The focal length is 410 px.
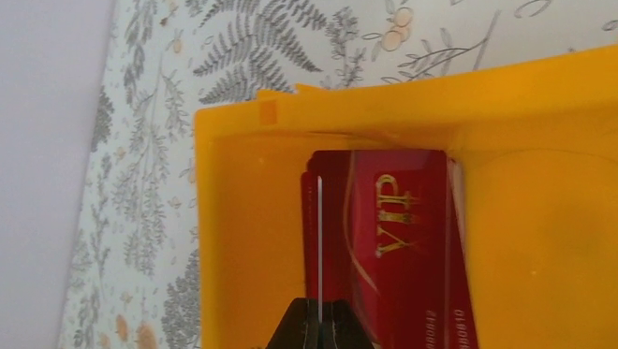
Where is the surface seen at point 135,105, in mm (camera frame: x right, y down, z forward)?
(-132, -53, 308)

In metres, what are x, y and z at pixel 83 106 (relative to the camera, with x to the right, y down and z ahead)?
(-0.191, -0.058, 0.345)

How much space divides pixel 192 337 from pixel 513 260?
0.215m

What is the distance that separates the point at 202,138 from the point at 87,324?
337 millimetres

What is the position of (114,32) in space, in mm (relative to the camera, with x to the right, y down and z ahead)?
(-156, -114, 324)

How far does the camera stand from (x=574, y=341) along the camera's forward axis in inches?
5.26

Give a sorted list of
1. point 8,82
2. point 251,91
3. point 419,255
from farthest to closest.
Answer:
1. point 8,82
2. point 251,91
3. point 419,255

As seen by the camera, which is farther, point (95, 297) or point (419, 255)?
point (95, 297)

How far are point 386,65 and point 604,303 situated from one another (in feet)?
0.390

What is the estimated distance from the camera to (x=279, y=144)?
137mm

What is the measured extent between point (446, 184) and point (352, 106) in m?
0.051

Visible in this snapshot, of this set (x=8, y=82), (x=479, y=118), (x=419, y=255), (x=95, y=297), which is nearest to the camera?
(x=479, y=118)

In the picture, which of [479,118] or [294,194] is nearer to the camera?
[479,118]

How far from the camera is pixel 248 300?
0.463 feet

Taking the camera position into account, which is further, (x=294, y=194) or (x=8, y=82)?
(x=8, y=82)

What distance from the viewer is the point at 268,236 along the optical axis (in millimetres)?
143

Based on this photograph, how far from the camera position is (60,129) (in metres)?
0.338

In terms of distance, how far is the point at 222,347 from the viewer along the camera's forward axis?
0.136 meters

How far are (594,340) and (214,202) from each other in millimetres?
132

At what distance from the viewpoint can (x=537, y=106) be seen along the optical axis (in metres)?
0.073

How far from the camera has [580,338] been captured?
13.3 centimetres

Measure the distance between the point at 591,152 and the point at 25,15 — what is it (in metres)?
0.350

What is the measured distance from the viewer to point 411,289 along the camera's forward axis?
0.443 ft
